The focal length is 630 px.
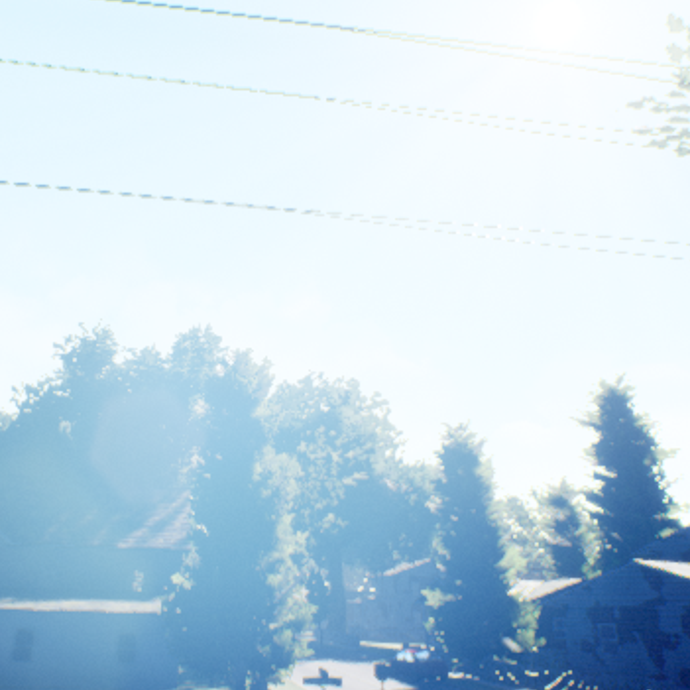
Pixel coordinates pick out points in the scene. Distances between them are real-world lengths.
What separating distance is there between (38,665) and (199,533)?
1071 centimetres

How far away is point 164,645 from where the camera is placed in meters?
30.1

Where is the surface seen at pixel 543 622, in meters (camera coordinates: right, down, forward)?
(15.81, 23.55, 55.87)

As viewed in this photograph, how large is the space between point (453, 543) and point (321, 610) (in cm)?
3115

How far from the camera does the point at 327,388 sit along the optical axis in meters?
76.1

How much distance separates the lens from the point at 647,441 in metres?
65.0

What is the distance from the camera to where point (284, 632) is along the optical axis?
25643mm

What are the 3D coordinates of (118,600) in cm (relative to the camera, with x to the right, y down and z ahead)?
(-1236, 1403, 3204)

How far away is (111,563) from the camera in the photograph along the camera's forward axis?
115 ft

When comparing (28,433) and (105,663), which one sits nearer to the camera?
(105,663)

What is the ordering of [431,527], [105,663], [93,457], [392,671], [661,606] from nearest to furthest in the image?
[105,663]
[661,606]
[392,671]
[93,457]
[431,527]

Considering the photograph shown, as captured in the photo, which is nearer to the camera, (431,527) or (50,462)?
(50,462)

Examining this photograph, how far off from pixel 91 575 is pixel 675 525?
2065 inches

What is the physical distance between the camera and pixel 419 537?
74750mm

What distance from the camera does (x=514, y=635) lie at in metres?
42.1

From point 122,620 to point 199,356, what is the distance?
26.8 m

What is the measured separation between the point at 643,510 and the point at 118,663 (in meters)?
50.2

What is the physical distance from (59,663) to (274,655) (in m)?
11.2

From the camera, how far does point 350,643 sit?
65.3 meters

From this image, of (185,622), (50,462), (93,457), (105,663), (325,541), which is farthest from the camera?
(325,541)

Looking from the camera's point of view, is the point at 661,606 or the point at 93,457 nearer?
the point at 661,606

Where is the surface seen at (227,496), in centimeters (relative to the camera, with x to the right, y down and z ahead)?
(-551, 700, 2765)

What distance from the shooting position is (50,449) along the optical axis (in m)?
50.1
